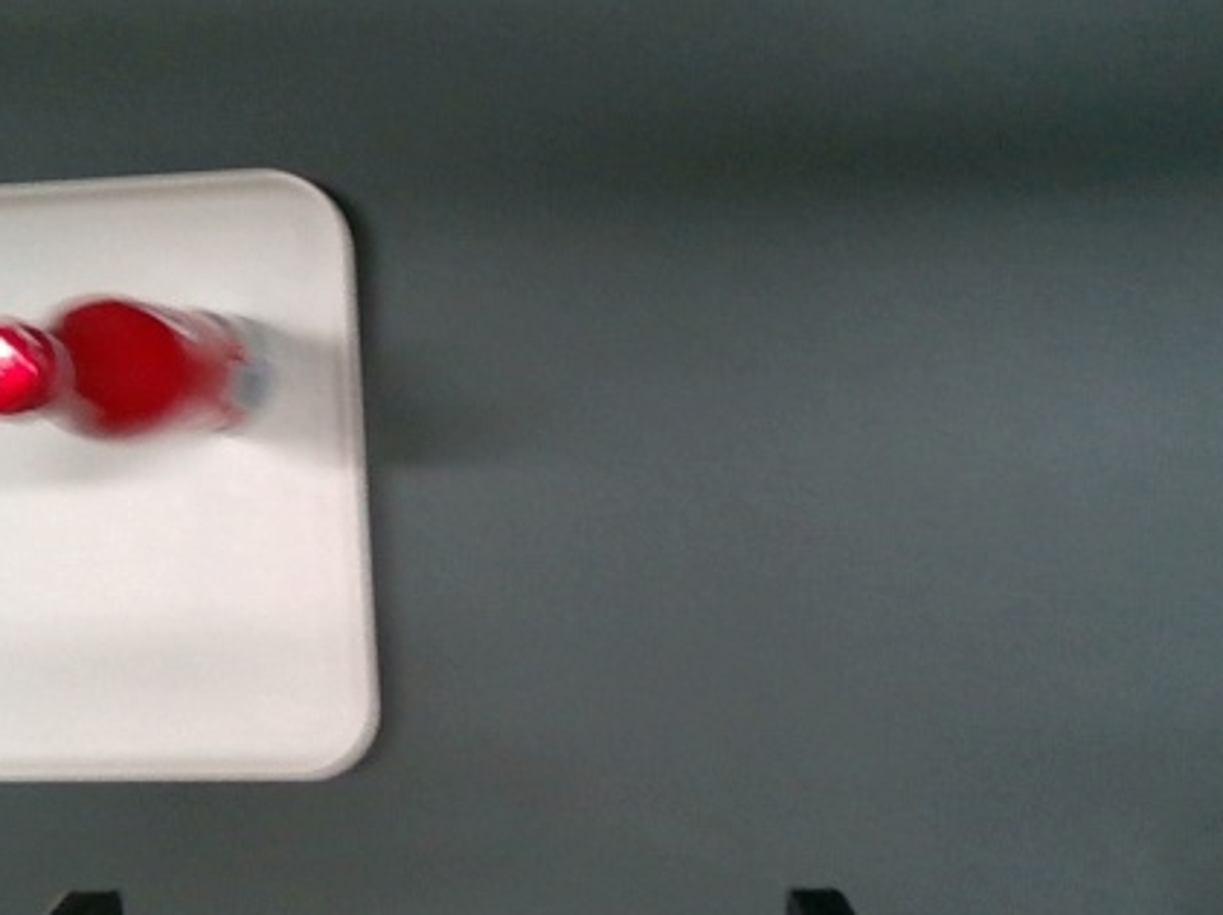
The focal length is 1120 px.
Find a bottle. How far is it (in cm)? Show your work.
Location: (123, 367)
Endpoints: (103, 297), (103, 434)
Size in the image = 434 - 297 = 137 px
True size ≈ 4.5 cm
Distance from the camera = focal length · true size / size in the image = 1120 · 4.5 / 137 = 36.8 cm
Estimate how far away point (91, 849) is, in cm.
51.8
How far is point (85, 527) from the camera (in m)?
0.50
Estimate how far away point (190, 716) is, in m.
0.51
